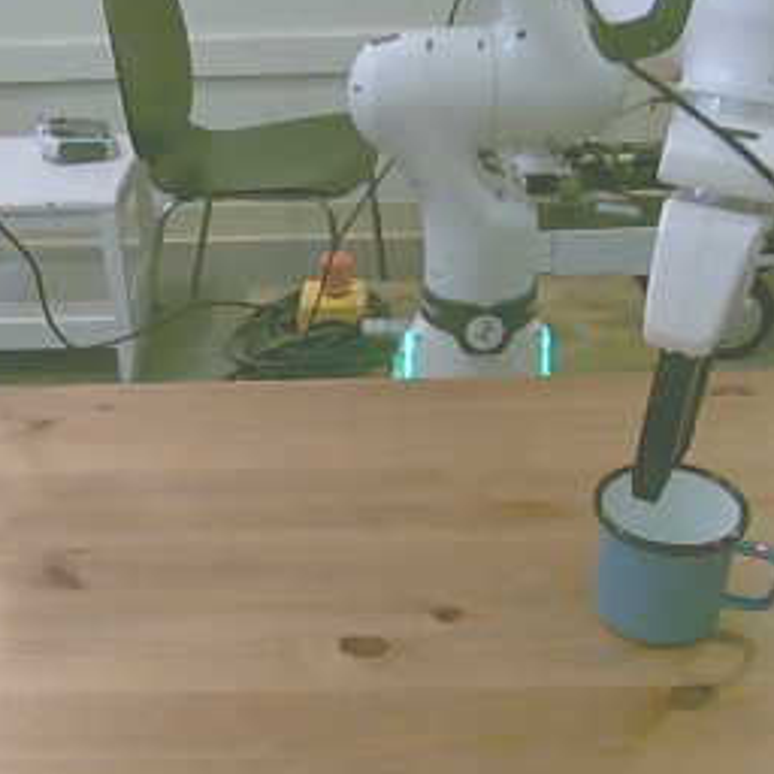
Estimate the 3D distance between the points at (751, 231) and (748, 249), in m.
0.009
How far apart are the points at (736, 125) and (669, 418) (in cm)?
15.8
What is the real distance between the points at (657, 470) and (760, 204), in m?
0.16
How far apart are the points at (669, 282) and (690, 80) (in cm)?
12.4
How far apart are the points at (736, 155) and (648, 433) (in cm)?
15.8
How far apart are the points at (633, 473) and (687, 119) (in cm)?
19.7
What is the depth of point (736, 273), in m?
0.59
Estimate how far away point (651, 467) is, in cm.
67.7
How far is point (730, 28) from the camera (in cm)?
61.0
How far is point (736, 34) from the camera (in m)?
0.61
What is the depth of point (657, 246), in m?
0.60
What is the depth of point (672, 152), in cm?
60.5
